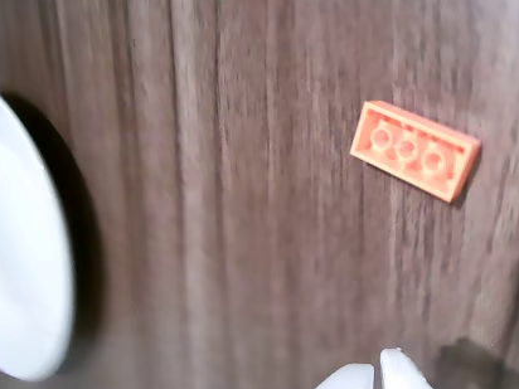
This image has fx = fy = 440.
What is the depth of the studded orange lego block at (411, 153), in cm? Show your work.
Actual span ≈ 1.9 cm
Endpoints: (401, 179), (425, 119)
Span in pixels = √((425 - 401)² + (179 - 119)²) = 65 px
Depth = focal length × actual span / span in pixels = 440 × 1.9 / 65 = 12.9 cm
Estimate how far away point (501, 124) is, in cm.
12.5
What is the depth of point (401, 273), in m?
0.154
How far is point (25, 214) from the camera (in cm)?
28.8
